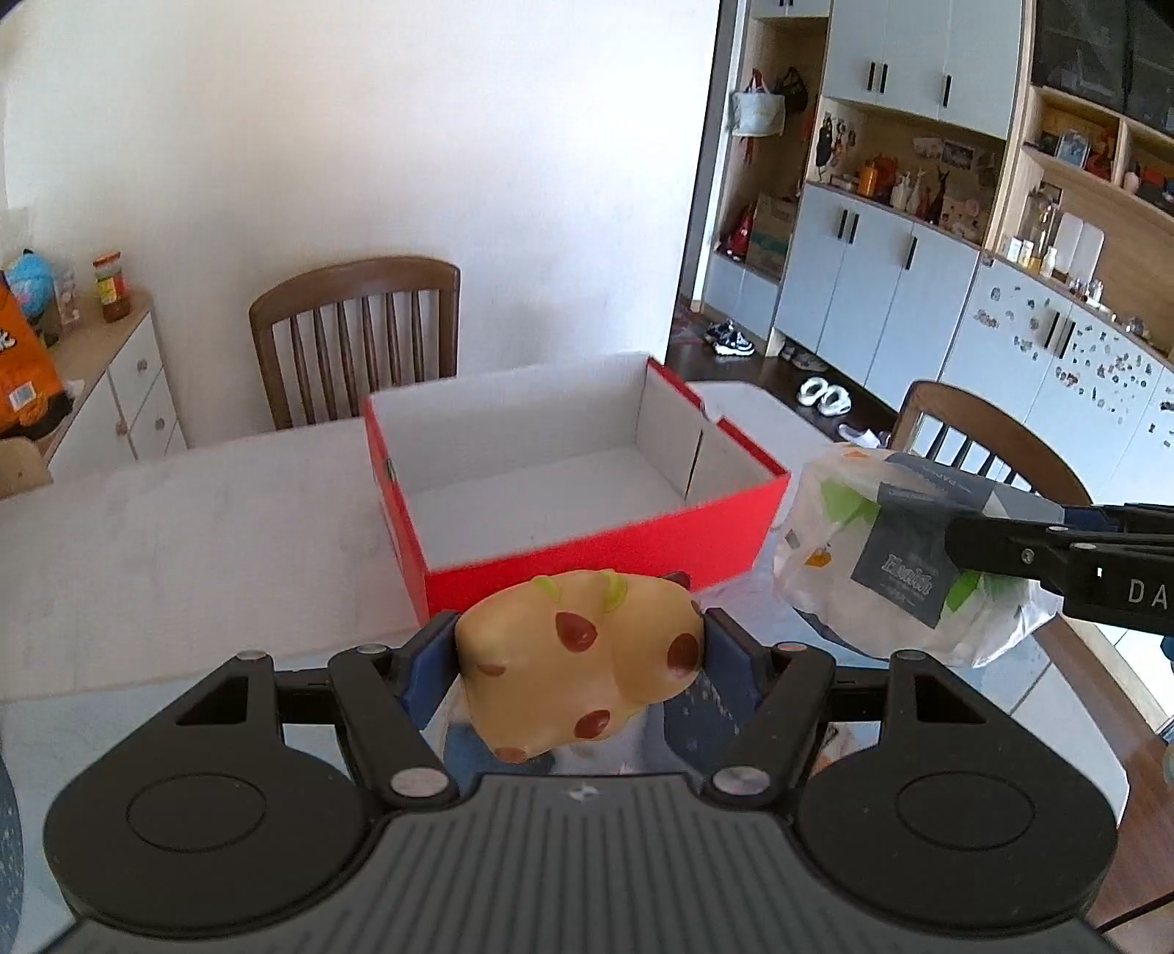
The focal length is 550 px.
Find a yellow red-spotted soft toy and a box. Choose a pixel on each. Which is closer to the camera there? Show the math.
Yellow red-spotted soft toy: pixel (564, 657), depth ≈ 12.6 cm
Box: pixel (776, 213), depth ≈ 240.9 cm
Depths: 12.6 < 240.9
Closer: yellow red-spotted soft toy
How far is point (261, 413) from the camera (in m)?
1.117
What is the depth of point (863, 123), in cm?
200.7
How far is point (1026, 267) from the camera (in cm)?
138.9
